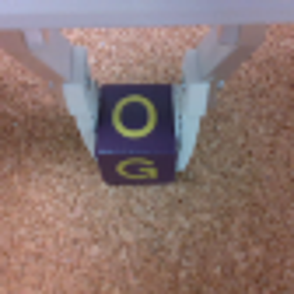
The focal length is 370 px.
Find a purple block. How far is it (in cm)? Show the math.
Position in the image: (134, 145)
Endpoints: (99, 134), (173, 134)
Size in the image = 173 - 99 = 74 px
Physical size ≈ 3.3 cm
Depth = focal length * physical size / size in the image = 370 * 3.3 / 74 = 16.5 cm
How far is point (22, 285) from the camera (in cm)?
16.5
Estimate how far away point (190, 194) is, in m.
0.180
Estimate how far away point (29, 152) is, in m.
0.195
